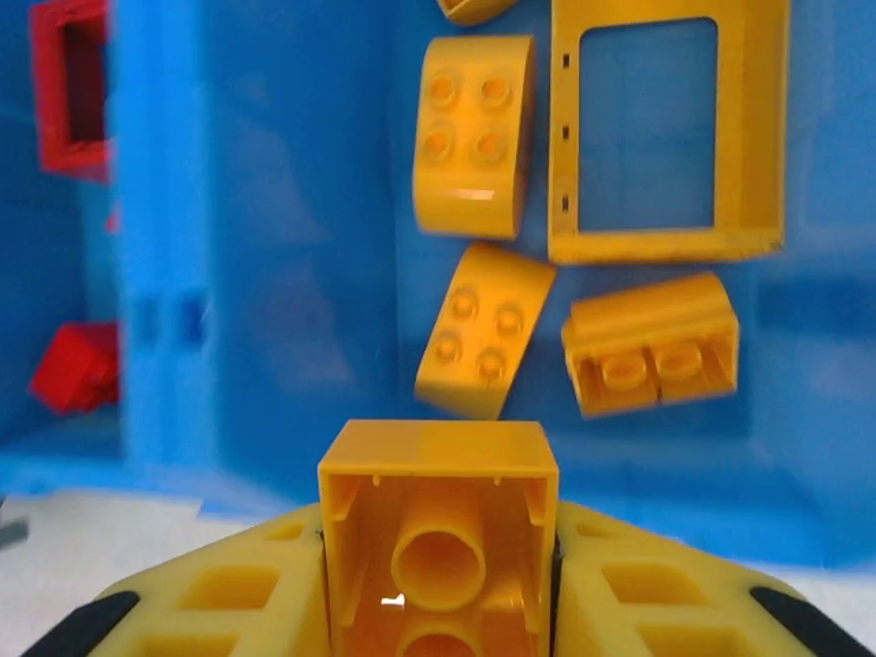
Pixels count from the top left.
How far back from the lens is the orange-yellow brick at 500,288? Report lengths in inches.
7.1 inches
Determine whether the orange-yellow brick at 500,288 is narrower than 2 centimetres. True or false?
false
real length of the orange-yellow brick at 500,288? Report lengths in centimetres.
5.9 centimetres
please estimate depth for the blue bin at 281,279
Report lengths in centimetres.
12.9 centimetres
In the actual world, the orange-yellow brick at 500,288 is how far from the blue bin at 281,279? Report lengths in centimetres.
7.9 centimetres
